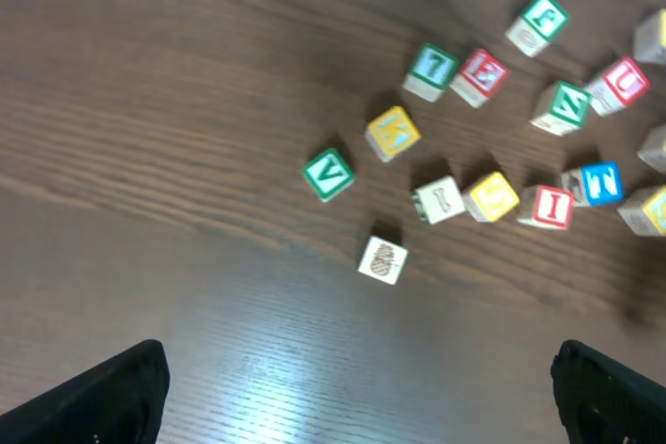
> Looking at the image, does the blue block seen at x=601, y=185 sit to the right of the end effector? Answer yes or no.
Yes.
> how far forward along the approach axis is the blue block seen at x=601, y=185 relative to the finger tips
That'd be 232 millimeters.
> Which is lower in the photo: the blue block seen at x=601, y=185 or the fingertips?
The fingertips are lower in the photo.
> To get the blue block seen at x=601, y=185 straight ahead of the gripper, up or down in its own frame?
Move down.
